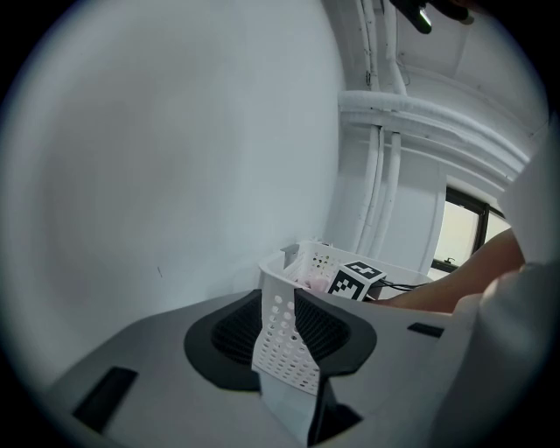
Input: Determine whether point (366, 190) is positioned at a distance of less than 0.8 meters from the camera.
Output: no
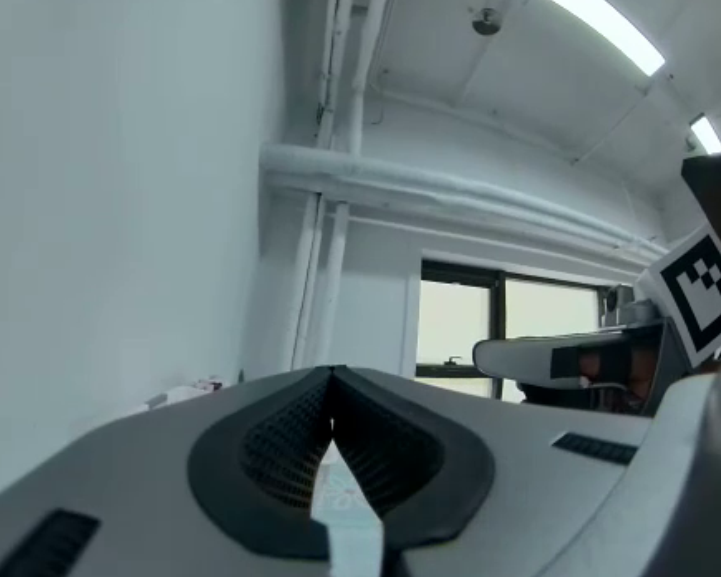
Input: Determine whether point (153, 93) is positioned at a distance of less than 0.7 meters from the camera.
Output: yes
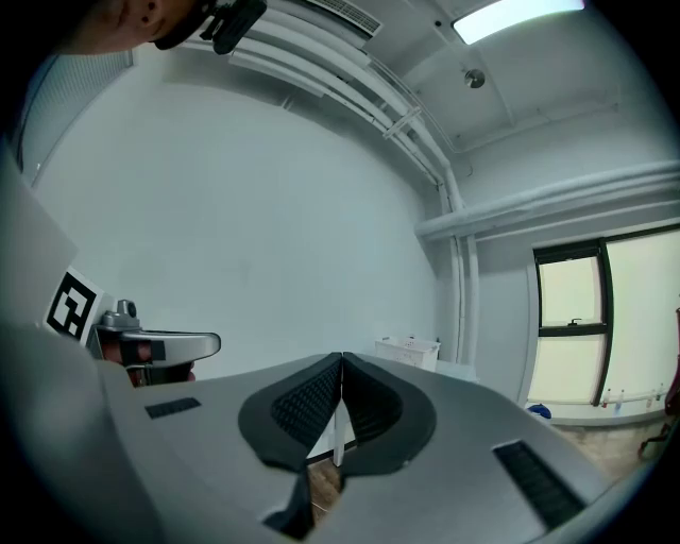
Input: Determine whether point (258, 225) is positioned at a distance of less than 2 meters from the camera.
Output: yes
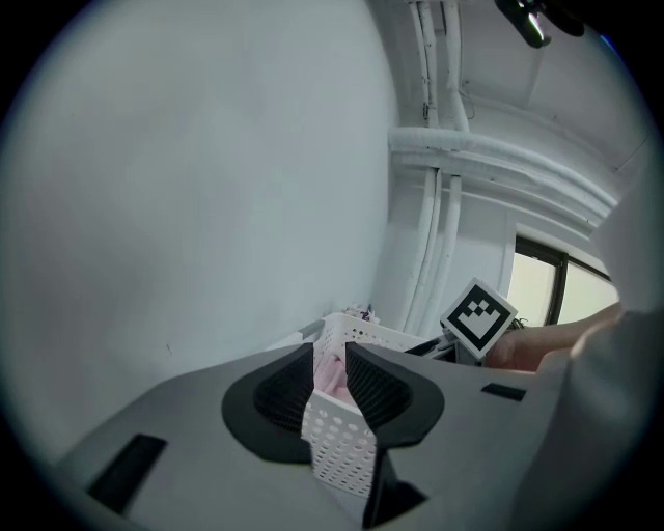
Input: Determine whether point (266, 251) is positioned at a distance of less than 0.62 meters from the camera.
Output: yes
